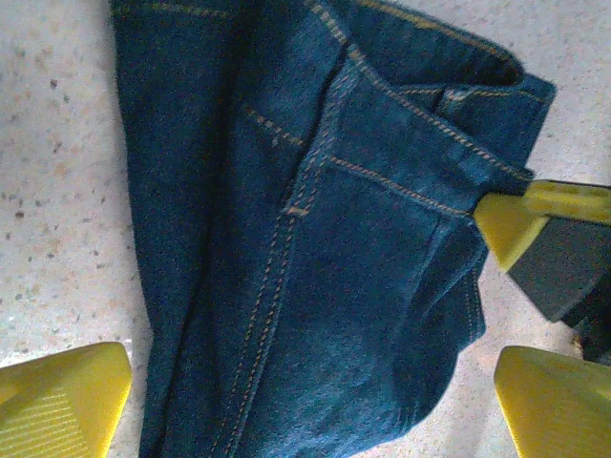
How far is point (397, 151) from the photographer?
0.166m

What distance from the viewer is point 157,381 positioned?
0.161 metres

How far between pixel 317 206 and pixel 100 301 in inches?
3.74

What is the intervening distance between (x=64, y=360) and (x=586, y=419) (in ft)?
0.337

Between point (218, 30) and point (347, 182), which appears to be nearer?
point (218, 30)

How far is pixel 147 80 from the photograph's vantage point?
131 millimetres

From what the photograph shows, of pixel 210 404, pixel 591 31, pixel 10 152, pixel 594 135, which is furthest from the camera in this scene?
pixel 594 135

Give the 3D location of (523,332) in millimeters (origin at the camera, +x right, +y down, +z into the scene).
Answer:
(246, 117, 415)

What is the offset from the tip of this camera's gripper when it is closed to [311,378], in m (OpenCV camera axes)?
(0.001, 0.026, 0.056)

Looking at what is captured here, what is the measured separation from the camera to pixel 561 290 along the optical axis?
0.575ft

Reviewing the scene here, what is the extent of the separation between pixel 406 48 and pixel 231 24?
7.7 centimetres

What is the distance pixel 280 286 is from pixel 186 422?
0.248 feet

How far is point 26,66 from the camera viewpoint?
116 mm

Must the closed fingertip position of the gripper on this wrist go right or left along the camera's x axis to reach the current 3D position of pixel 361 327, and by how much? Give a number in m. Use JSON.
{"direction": "right", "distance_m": 0.024}

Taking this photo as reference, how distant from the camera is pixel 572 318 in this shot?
18.1 centimetres

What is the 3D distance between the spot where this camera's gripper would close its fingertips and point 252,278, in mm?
50

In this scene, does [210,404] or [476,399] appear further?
[476,399]

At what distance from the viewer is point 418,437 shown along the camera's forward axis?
34.0cm

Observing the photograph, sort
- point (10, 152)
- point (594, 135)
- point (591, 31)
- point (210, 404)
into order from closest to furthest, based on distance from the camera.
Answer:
point (10, 152), point (210, 404), point (591, 31), point (594, 135)

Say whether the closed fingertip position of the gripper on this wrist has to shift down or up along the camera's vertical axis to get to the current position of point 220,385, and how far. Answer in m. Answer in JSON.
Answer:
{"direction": "down", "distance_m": 0.029}

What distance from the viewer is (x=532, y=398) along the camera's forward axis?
79 millimetres

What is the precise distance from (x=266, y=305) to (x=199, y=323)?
3.8 cm

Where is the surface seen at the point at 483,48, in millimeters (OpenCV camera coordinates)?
(87, -88, 179)

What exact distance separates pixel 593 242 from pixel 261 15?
166 mm

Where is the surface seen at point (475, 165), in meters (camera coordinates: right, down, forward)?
(0.085, -0.032, 0.185)

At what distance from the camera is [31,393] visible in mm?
66

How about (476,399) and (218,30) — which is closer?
(218,30)
